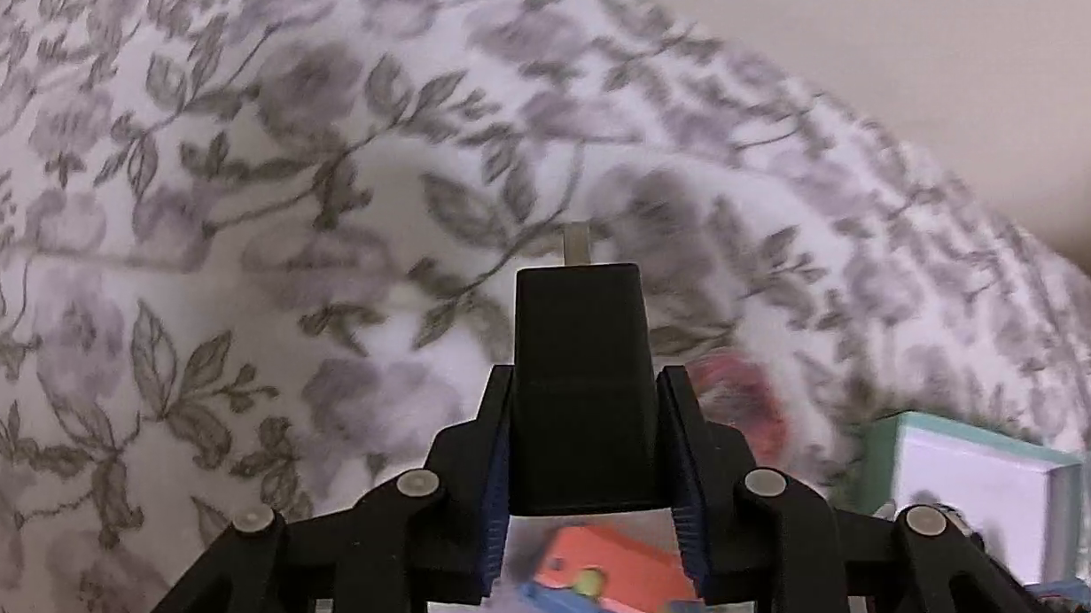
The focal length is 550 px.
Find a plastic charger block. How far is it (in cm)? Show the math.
Position in the image: (576, 397)
Edges: (509, 393), (655, 385)
Size in the image = √((655 − 509)² + (393 − 385)²) = 146 px
Physical size ≈ 2.9 cm
Depth = focal length × physical size / size in the image = 550 × 2.9 / 146 = 10.9 cm
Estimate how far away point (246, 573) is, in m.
0.055
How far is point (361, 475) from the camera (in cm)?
19.3
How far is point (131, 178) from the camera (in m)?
0.217
